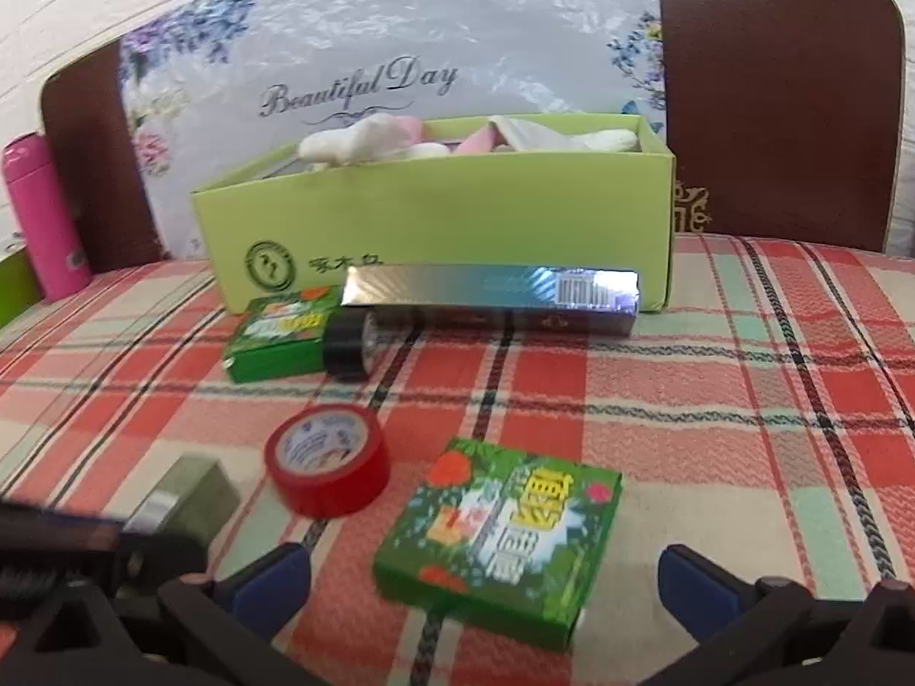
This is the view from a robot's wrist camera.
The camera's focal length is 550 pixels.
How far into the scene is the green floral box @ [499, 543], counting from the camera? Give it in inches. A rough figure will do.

6 inches

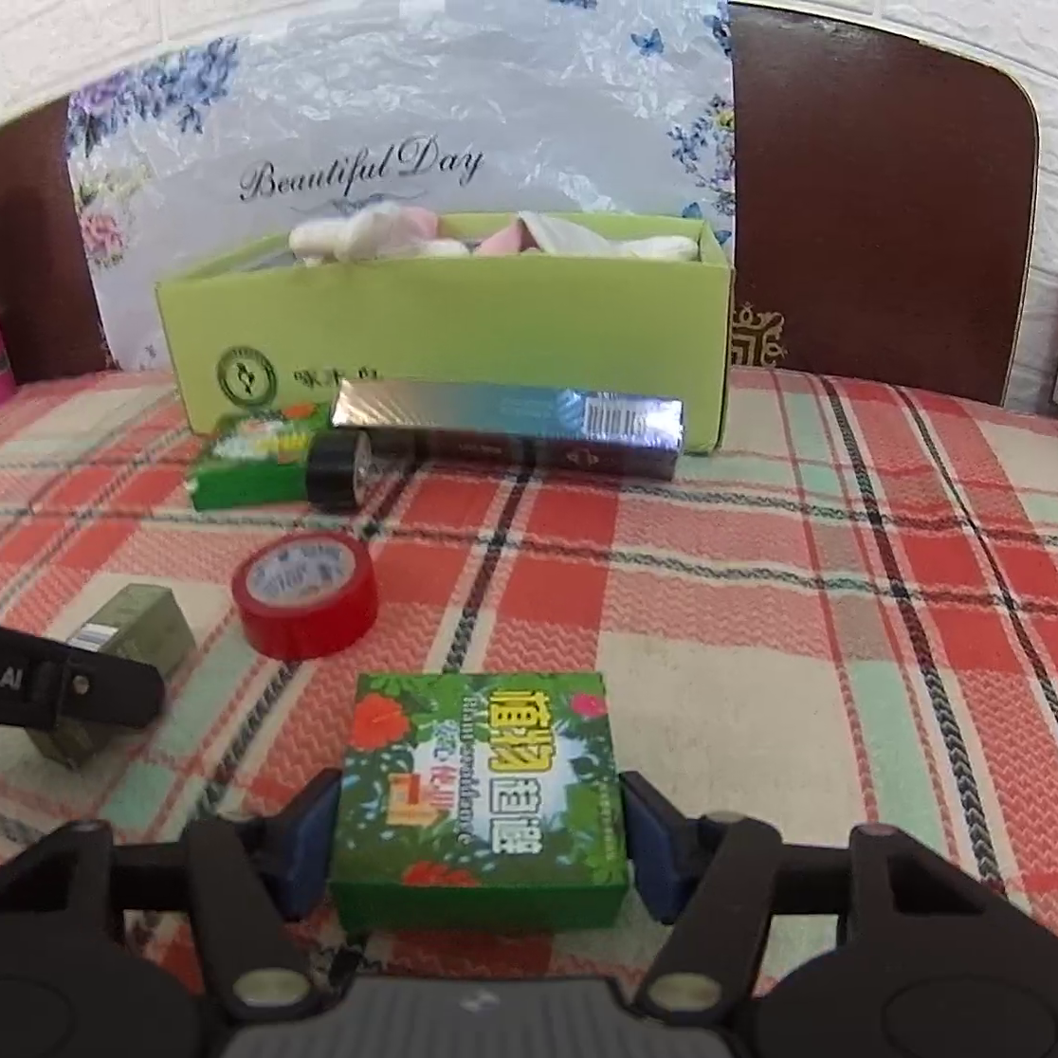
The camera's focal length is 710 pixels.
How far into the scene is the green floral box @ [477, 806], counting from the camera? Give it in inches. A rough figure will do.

5 inches

